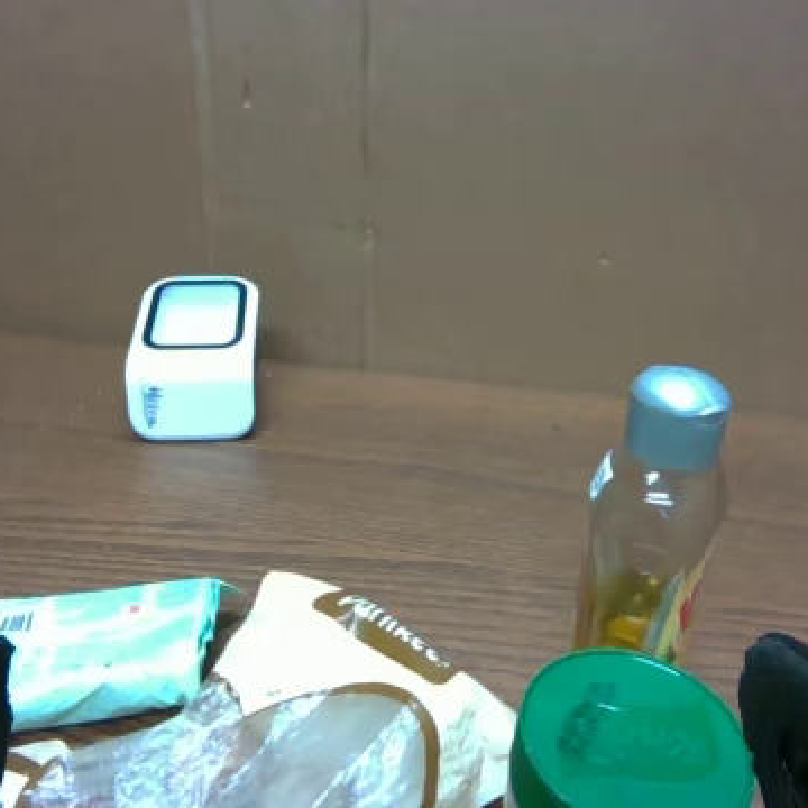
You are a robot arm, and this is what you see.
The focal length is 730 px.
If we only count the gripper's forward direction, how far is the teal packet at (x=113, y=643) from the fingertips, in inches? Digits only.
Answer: 6.6
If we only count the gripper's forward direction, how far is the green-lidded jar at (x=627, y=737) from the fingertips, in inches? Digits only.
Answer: 3.0
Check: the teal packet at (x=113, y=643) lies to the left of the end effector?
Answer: yes
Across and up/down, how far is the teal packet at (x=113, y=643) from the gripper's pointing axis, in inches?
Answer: 4.8 left, 6.0 down
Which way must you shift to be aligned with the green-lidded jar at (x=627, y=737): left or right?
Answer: right
